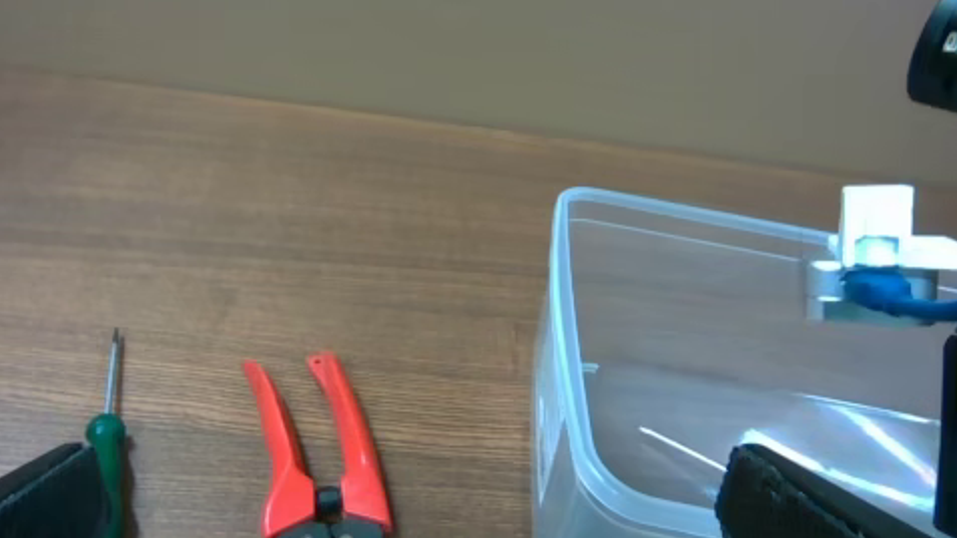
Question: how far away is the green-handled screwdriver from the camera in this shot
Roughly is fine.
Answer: 27 cm.

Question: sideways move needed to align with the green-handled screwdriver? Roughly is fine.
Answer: 13 cm left.

